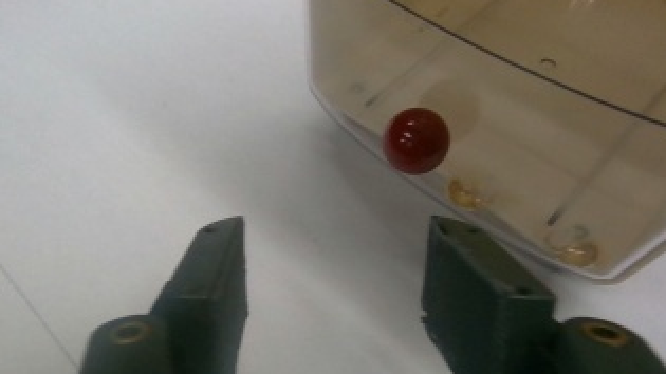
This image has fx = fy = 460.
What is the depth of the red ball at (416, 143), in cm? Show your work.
Physical size ≈ 1.7 cm
Edge pixels: (416, 108), (416, 174)
Size in pixels = 174 − 108 = 66 px
Distance = focal length × physical size ÷ size in pixels = 460 × 1.7 ÷ 66 = 11.8 cm
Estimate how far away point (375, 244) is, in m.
0.166
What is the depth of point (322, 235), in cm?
16.9
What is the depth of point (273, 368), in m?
0.146
